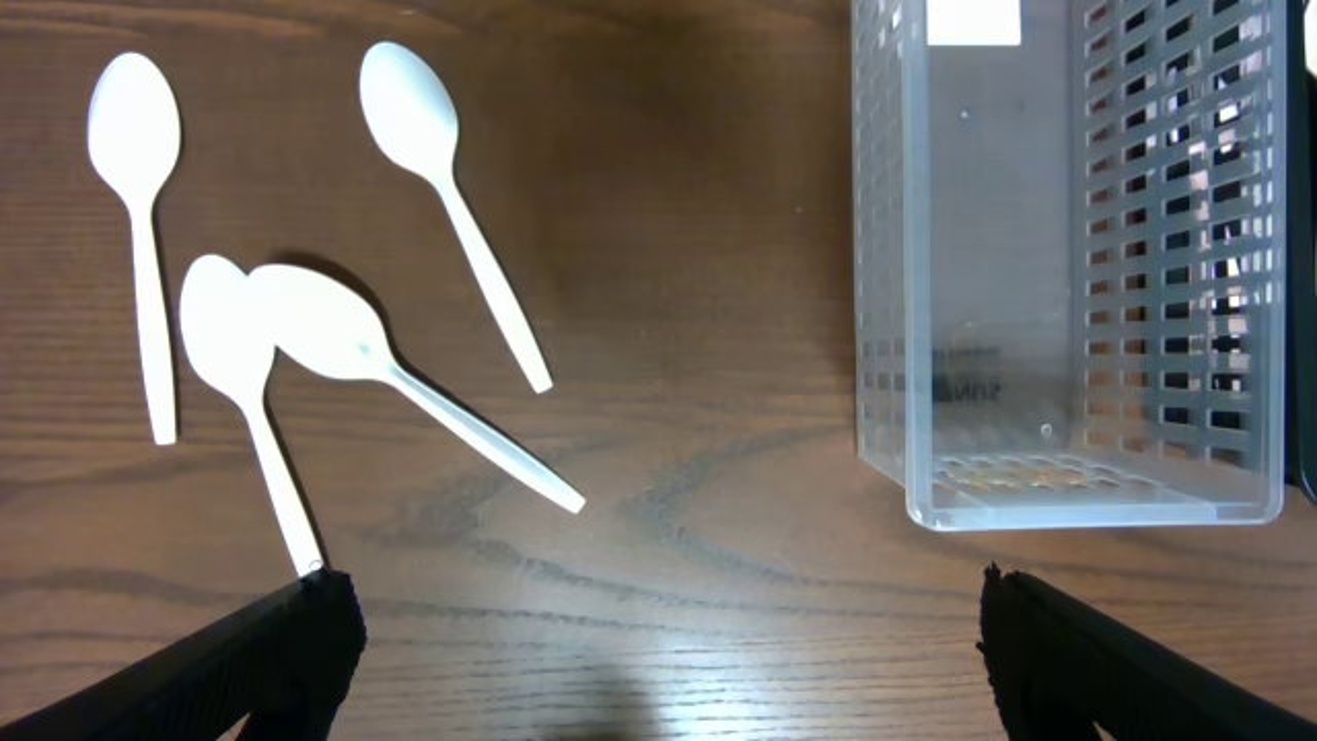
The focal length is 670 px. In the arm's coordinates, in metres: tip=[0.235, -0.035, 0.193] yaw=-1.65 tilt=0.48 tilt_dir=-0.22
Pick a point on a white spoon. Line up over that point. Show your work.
White spoon: at (134, 134)
Where the gripper would land: (626, 453)
Offset right in the picture ≈ -0.213 m
Offset up in the picture ≈ 0.135 m
Picture right, in the arm's axes = (cos(yaw), sin(yaw)) = (cos(-1.65), sin(-1.65)) = (-0.079, -0.997)
Picture up, in the arm's axes = (-sin(yaw), cos(yaw)) = (0.997, -0.079)
Move = offset right · picture right + offset up · picture up = -0.213 · (-0.079, -0.997) + 0.135 · (0.997, -0.079) = (0.151, 0.202) m
Target = tip + move = (0.235, -0.035) + (0.151, 0.202) = (0.386, 0.167) m
Distance to move = √(0.151² + 0.202²) = 0.252 m
Lined up to begin with (within 0.02 m)? 0.252 ≥ 0.02, so no
